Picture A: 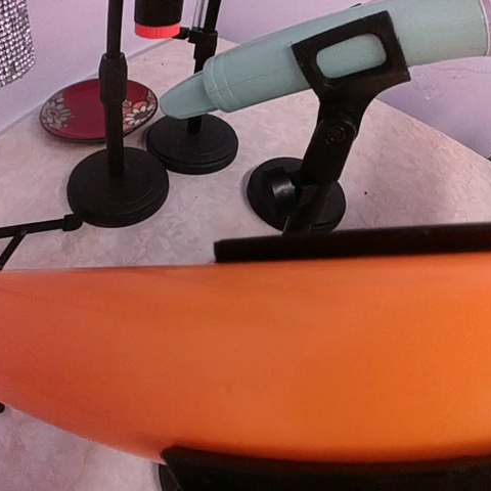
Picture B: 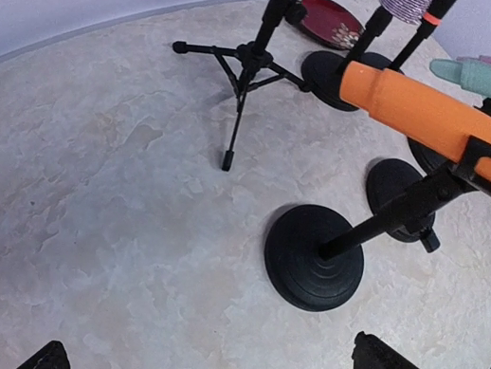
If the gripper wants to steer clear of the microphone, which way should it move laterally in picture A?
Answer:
right
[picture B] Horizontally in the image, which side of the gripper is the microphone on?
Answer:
right
